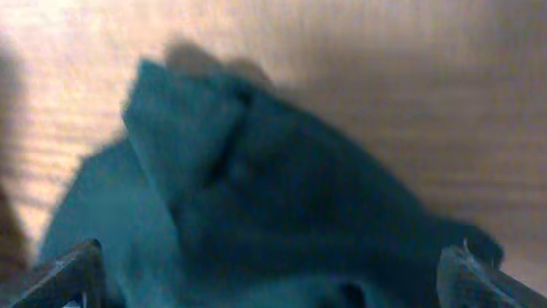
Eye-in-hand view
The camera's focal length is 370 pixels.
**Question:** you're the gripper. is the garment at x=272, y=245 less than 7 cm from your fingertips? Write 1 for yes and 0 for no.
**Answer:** 1

